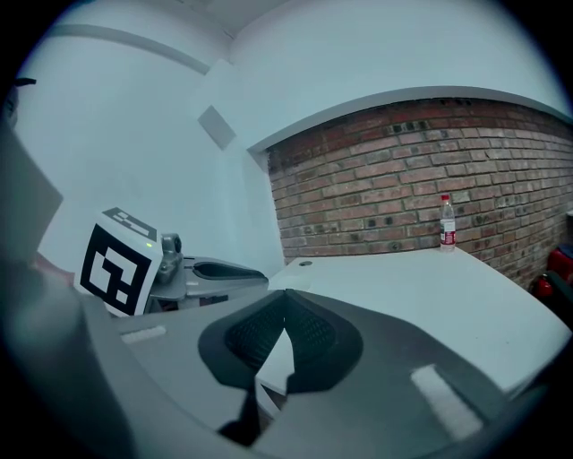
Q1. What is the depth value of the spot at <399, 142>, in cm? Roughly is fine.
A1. 44 cm

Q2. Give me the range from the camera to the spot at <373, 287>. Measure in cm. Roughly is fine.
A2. 34 cm

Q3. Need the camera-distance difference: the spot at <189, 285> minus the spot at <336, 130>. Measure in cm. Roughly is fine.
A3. -48 cm

